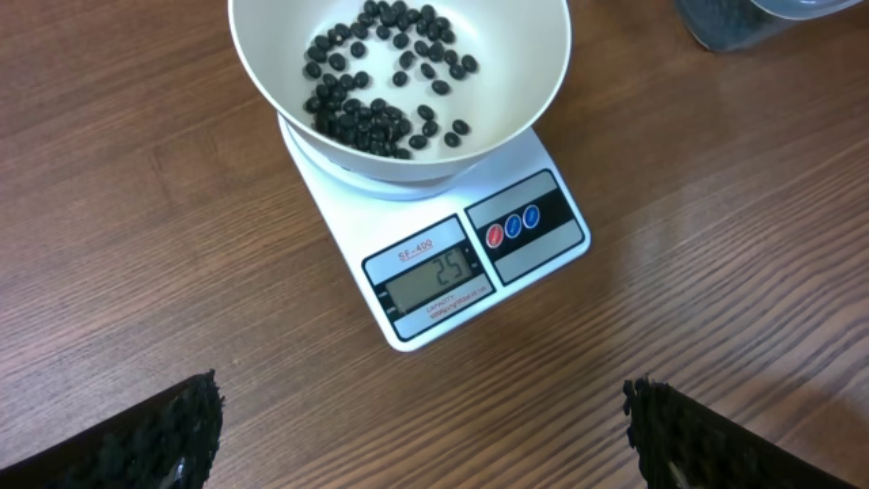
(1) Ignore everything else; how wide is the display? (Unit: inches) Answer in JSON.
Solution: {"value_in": 0.8}
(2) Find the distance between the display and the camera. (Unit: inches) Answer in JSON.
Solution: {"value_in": 10.7}
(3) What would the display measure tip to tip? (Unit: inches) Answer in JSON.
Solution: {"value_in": 2.0}
